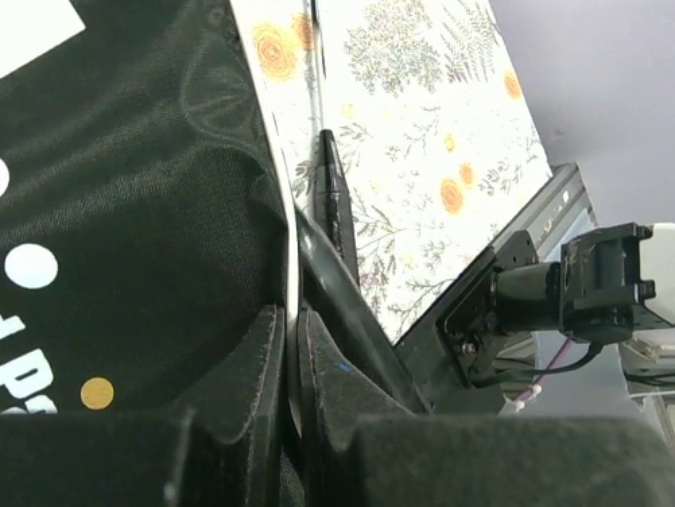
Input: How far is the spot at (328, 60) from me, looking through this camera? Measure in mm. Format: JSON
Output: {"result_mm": 410}
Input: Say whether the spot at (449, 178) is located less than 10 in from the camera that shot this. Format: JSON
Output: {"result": false}
